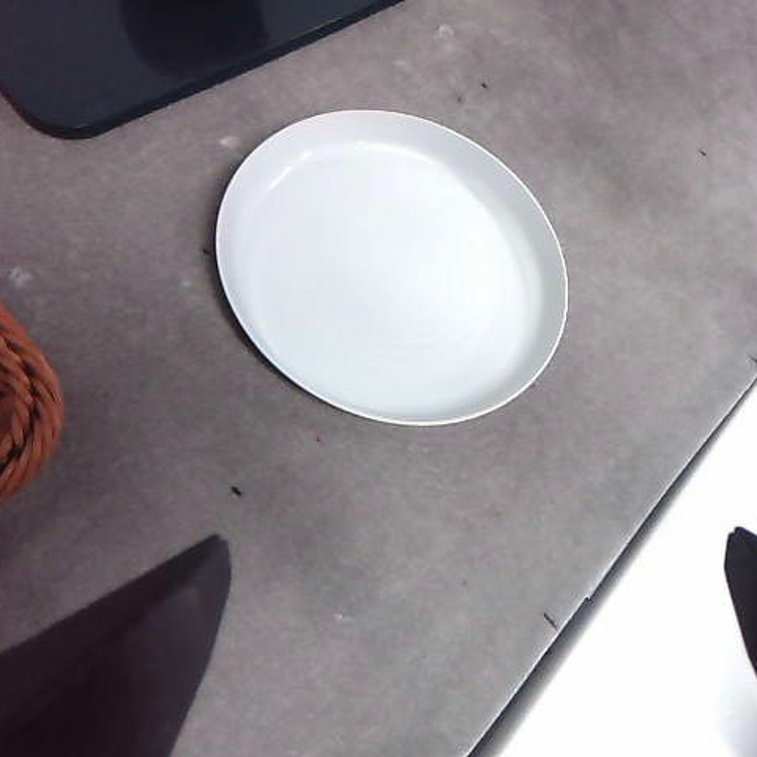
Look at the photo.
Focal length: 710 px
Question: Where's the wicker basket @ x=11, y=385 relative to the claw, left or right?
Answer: Left.

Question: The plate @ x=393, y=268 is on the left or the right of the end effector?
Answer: Left.

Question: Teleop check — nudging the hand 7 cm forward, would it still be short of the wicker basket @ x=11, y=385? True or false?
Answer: True.

